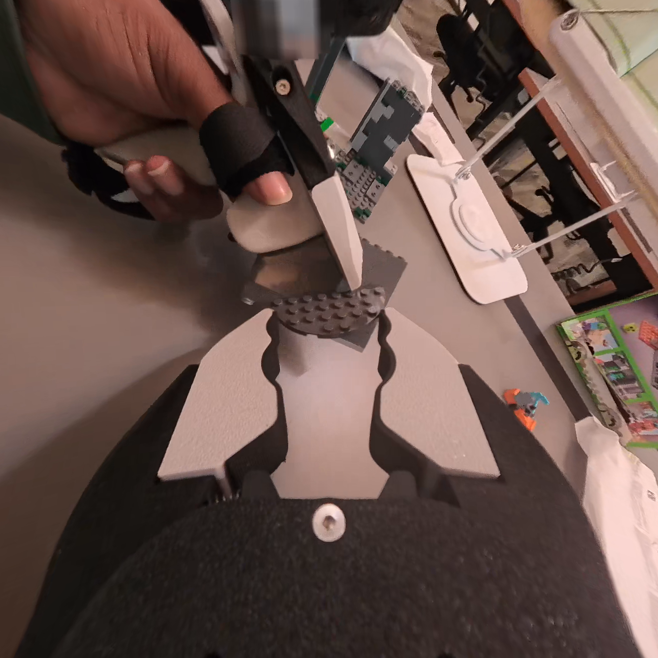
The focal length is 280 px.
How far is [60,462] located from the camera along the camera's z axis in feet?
0.42

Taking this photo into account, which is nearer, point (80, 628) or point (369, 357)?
point (80, 628)

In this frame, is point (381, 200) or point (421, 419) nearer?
point (421, 419)

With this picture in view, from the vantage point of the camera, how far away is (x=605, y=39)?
9.00 inches

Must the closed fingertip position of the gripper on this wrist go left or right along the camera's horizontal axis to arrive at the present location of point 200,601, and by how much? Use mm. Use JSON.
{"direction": "left", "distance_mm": 19}

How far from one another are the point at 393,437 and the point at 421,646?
0.04m

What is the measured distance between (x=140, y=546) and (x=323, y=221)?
0.406 ft

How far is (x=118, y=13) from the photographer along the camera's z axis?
0.10 m

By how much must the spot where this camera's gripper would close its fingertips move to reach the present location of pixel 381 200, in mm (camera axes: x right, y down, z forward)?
(60, -138, 173)

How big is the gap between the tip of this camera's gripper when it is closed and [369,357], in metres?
0.10

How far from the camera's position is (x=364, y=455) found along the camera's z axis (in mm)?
203

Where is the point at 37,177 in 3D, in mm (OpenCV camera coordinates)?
(-171, -89, 162)

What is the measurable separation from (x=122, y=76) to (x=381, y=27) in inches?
5.60

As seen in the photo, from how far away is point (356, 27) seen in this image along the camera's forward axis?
0.511ft

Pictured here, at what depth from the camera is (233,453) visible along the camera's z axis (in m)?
0.06

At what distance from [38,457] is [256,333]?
0.12 metres

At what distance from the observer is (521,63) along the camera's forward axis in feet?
4.43

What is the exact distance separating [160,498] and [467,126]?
10.616 feet

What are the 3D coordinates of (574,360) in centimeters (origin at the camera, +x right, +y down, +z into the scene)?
(36.8, 4.7, 41.4)

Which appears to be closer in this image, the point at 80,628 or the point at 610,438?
the point at 80,628

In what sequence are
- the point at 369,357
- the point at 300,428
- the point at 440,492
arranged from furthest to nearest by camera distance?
the point at 369,357
the point at 300,428
the point at 440,492

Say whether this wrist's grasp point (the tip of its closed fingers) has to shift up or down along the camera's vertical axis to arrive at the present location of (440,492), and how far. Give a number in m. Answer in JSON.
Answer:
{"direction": "down", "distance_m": 0.045}

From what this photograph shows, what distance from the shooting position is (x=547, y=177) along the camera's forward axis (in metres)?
1.34

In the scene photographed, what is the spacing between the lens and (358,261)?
0.15m

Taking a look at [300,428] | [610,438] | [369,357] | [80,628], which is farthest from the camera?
[610,438]

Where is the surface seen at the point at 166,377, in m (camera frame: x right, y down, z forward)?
(-0.094, 0.028, 0.160)

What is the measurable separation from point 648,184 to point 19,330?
48.0cm
